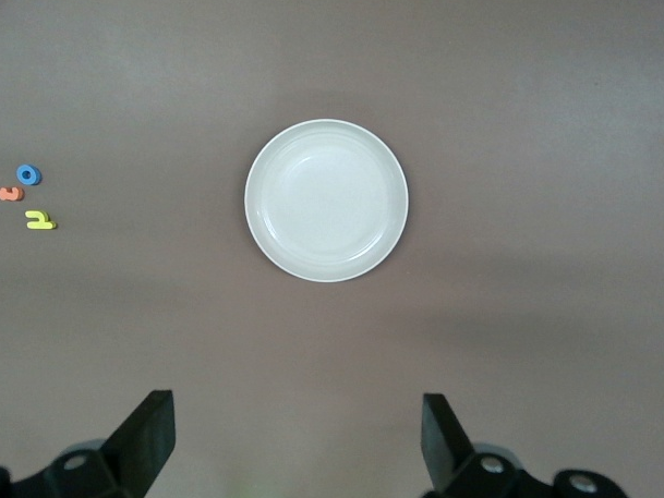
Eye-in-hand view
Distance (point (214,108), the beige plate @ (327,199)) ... 17.8cm.
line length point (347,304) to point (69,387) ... 42.6cm.
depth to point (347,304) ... 56.8cm.
